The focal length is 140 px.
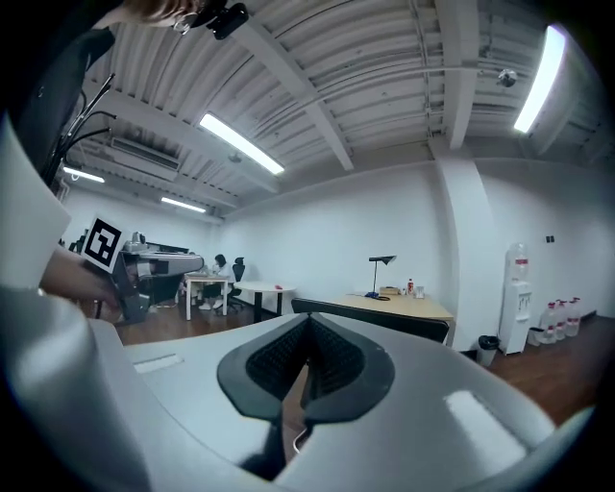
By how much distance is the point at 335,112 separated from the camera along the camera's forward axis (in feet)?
5.138

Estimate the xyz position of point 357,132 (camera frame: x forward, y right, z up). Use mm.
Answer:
(1845, 730, 1666)

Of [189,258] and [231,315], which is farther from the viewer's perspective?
[231,315]

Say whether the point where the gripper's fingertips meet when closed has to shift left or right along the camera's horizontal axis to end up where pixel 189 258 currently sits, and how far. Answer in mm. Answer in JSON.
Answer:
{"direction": "left", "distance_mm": 179}

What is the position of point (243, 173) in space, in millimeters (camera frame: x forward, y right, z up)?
(2592, -1321, 1356)

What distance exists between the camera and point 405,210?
6.115 feet

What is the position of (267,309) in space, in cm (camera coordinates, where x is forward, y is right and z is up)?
(291.9, -92.0, -149.1)

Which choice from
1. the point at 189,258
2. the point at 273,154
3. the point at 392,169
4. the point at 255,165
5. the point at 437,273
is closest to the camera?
the point at 189,258

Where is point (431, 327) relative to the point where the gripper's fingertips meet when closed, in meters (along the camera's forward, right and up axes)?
(0.146, 0.295, -0.150)

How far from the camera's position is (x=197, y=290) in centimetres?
272.9

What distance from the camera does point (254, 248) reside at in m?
3.506

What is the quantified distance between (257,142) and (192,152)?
4.807 feet

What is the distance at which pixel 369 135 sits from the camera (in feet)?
6.118

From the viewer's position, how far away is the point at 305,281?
8.480 feet

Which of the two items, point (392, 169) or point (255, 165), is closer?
point (392, 169)

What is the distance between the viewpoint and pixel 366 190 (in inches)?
87.63

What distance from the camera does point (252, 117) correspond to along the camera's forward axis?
1.617 meters

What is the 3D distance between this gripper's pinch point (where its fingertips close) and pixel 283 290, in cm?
194.5

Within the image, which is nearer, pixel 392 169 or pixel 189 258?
pixel 189 258

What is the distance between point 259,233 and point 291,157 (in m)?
1.912

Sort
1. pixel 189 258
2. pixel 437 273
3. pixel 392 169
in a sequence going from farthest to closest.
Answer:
pixel 392 169, pixel 437 273, pixel 189 258

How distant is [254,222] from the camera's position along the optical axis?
12.121ft

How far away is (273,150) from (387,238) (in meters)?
2.435

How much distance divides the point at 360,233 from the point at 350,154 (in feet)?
4.417

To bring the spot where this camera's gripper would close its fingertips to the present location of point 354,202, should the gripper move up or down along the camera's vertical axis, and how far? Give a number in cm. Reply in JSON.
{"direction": "up", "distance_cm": 70.7}

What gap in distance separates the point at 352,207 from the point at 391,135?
1.332 metres

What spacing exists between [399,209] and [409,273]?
0.935 meters
